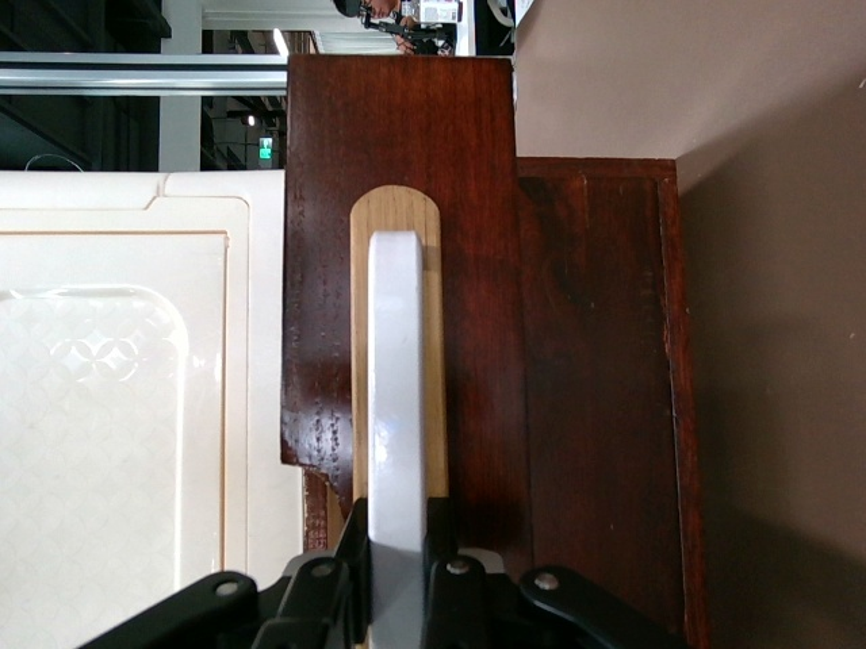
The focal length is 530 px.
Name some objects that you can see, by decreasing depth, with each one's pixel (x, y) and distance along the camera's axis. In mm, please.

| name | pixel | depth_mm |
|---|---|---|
| dark wood cabinet | [571, 434] | 273 |
| white panel | [123, 334] | 273 |
| light wooden strip | [387, 207] | 171 |

